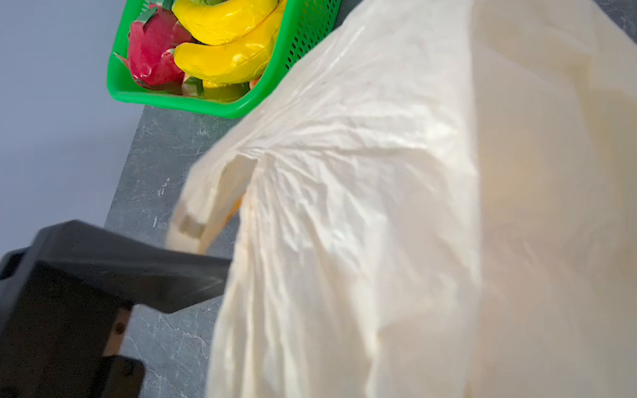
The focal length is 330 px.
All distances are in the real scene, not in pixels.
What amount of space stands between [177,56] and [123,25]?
0.644 feet

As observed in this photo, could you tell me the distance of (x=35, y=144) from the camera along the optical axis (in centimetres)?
62.9

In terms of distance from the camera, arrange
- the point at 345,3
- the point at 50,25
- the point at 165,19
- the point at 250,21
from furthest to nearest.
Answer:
the point at 50,25
the point at 165,19
the point at 345,3
the point at 250,21

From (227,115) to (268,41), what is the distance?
0.082 m

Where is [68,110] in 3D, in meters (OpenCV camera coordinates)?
(-0.428, -0.141, 0.650)

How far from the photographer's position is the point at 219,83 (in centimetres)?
42.5

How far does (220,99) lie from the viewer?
448mm

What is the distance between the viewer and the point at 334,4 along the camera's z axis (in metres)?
0.410

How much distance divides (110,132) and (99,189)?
107mm

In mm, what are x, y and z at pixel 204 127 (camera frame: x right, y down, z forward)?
(-175, -104, 560)

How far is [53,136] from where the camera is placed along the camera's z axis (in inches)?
25.32

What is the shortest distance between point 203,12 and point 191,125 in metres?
0.224

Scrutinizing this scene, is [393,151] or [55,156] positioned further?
[55,156]

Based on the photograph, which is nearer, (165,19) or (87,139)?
(165,19)

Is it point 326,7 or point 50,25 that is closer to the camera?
point 326,7

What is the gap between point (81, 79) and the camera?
0.657 meters

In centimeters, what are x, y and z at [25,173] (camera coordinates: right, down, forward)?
(-48.2, -3.5, 62.7)

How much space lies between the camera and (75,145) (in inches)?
26.24

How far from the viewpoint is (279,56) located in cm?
33.2

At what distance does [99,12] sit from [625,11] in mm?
770

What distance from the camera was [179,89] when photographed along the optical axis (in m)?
0.547

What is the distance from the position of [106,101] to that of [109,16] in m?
0.139

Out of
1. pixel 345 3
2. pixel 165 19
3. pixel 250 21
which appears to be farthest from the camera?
pixel 165 19
